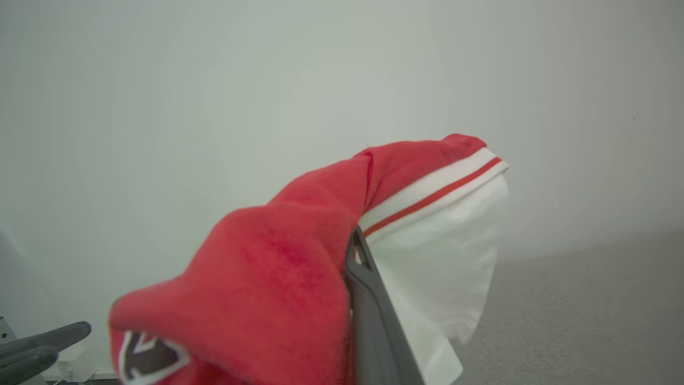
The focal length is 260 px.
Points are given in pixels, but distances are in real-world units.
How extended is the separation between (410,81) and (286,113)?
0.260 metres

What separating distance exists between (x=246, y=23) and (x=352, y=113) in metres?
0.272

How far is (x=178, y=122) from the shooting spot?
1.878 ft

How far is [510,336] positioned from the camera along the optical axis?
312 millimetres

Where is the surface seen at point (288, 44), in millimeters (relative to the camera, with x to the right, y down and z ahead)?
(-103, -334, 510)

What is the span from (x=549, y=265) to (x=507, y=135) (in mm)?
268

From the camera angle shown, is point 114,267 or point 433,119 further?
point 114,267

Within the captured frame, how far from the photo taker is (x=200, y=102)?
21.91 inches

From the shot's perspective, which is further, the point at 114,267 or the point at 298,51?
the point at 114,267

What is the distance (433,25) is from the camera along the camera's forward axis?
0.478m

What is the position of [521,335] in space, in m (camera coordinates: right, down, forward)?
(0.219, 0.148, 0.307)

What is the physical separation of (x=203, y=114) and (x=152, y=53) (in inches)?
6.34

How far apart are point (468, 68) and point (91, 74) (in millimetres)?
810

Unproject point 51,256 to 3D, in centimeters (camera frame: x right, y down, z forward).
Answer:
(-82.3, 12.5, 70.0)

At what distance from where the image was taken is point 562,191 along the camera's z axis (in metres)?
0.540

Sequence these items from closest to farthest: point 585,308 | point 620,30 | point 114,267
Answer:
point 585,308 < point 620,30 < point 114,267

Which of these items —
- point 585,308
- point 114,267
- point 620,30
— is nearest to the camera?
point 585,308

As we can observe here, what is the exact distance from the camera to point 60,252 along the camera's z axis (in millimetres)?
693

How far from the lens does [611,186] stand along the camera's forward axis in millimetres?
523

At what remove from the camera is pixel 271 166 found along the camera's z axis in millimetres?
583

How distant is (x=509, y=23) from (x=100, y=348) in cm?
135.4

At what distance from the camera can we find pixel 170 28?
0.517 m
